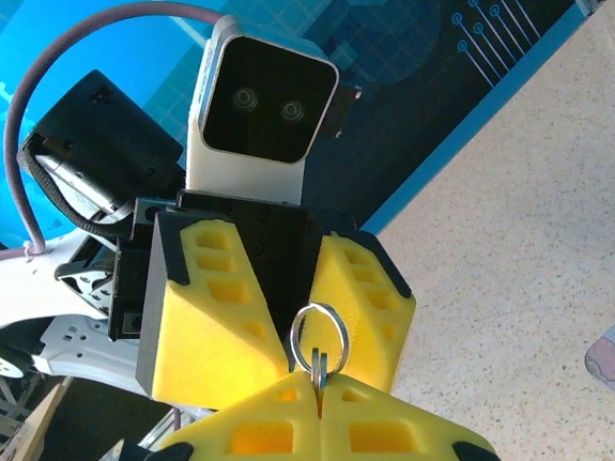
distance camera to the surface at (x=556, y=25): 28 in
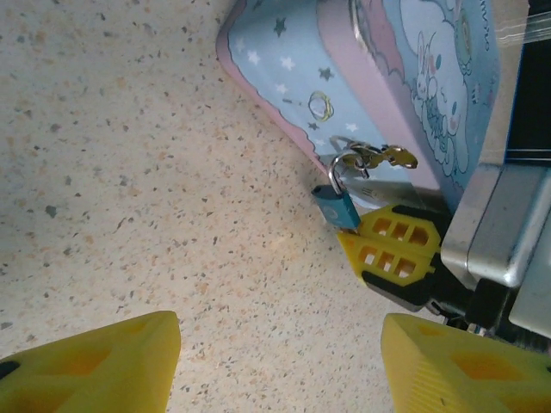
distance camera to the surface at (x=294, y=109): 7 in
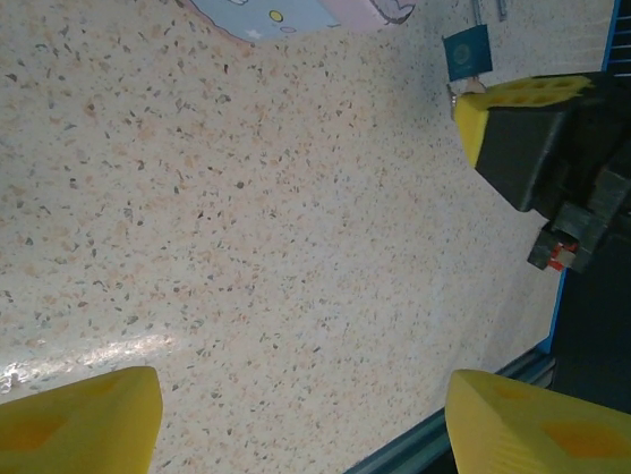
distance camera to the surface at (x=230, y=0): 6 in
